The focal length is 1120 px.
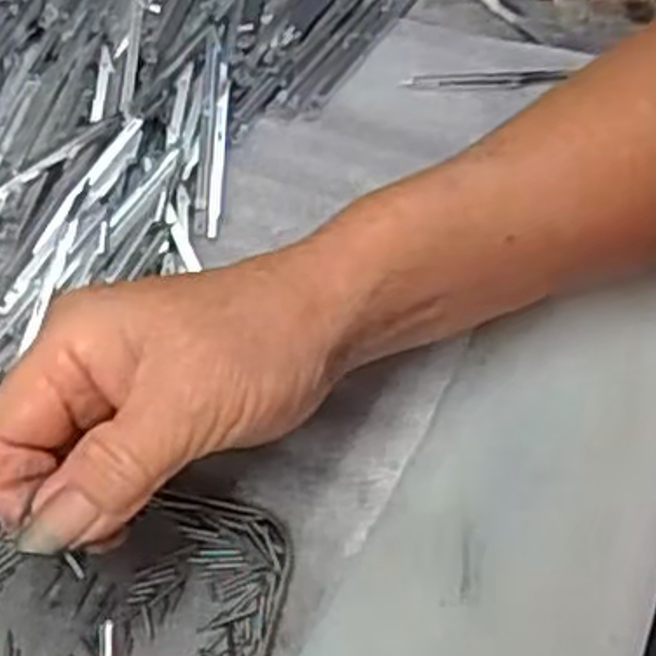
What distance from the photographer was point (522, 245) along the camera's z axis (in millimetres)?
342

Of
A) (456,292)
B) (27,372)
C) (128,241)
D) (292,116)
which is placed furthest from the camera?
(292,116)

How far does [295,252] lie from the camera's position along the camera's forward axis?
1.028 ft

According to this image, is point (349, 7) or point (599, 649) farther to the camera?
point (349, 7)

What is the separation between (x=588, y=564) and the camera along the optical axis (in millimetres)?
367

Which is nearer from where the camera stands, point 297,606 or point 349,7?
point 297,606

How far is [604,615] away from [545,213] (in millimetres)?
126

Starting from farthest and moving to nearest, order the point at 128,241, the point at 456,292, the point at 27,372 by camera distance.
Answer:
the point at 128,241
the point at 456,292
the point at 27,372

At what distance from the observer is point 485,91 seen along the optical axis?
0.464 meters

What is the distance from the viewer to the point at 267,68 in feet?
1.511

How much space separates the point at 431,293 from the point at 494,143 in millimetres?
53

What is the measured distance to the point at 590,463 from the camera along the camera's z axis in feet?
1.252

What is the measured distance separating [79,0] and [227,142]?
89mm

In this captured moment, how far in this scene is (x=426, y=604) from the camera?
0.356m

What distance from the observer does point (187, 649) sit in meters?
0.355

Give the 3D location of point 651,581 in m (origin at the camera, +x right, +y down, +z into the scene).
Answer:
(0.101, 0.080, 0.365)

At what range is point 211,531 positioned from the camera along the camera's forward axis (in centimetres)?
37.2

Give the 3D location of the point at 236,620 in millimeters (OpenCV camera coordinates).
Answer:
(-29, 92, 358)

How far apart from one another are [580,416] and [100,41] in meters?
0.240

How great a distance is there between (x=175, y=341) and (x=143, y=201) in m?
0.143

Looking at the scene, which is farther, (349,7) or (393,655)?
(349,7)

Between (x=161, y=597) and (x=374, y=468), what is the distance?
8.1 cm

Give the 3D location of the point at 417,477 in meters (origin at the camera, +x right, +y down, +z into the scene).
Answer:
(0.029, 0.049, 0.375)
